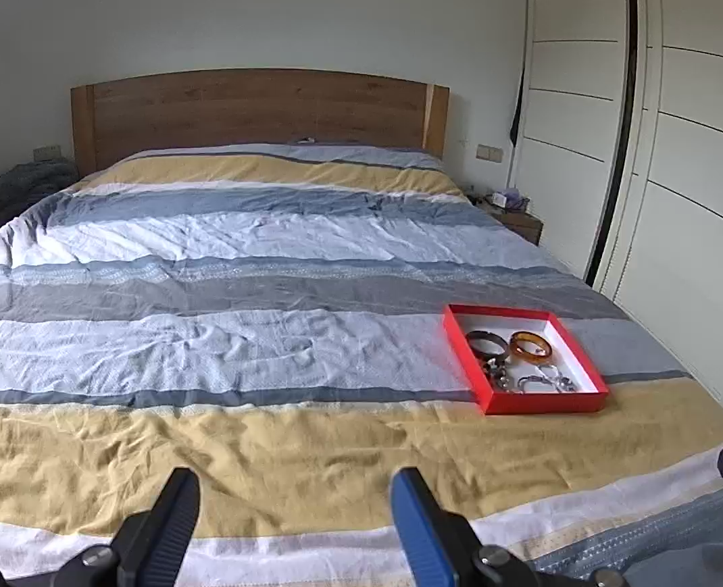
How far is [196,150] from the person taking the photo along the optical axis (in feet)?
5.121

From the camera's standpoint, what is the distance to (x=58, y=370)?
1.395ft

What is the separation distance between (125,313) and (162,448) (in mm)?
311

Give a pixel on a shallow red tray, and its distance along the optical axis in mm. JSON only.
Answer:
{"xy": [545, 402], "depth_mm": 487}

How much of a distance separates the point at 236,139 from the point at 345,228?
1092mm

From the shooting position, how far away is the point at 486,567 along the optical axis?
6.8 centimetres

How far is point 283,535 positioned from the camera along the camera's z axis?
294mm

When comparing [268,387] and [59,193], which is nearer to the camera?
[268,387]

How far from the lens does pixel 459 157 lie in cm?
221.7

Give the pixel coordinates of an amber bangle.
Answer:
(532, 346)

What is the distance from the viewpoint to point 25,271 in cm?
67.4

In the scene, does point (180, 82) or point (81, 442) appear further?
point (180, 82)

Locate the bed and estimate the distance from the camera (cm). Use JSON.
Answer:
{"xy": [194, 331], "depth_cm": 54.9}

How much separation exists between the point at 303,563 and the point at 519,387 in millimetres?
388

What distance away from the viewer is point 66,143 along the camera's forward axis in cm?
162.4

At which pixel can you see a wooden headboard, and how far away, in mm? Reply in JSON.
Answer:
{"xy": [258, 108], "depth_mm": 1806}

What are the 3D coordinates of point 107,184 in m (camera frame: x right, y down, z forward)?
(-0.935, -0.460, 1.330)

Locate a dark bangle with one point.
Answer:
[486,342]

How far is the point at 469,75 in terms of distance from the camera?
2.017 metres

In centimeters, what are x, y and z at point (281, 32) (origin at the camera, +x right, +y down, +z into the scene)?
(-32.2, -129.0, 170.9)

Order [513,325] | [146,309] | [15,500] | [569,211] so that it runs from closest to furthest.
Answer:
[15,500] < [146,309] < [513,325] < [569,211]

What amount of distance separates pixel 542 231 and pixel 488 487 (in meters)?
1.966
